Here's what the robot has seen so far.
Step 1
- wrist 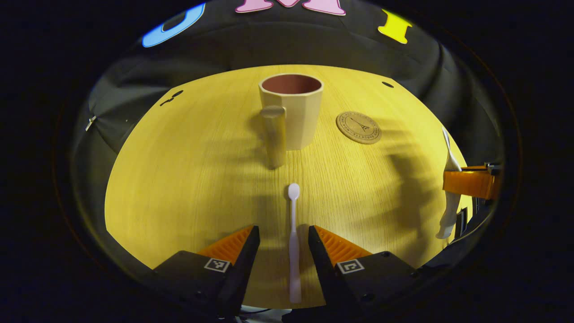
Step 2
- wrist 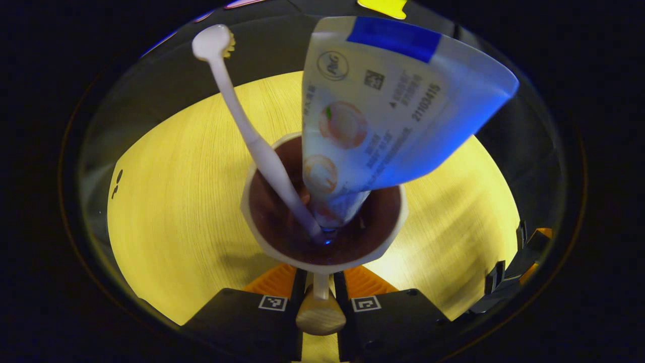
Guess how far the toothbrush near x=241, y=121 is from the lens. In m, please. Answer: 0.061 m
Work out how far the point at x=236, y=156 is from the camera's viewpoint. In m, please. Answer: 0.204 m
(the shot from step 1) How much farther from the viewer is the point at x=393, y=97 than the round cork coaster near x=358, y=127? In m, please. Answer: 0.088 m
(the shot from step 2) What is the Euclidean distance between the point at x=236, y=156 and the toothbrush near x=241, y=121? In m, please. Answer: 0.167 m
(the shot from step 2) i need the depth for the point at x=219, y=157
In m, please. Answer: 0.205 m
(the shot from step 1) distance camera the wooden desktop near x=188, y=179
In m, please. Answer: 0.188 m
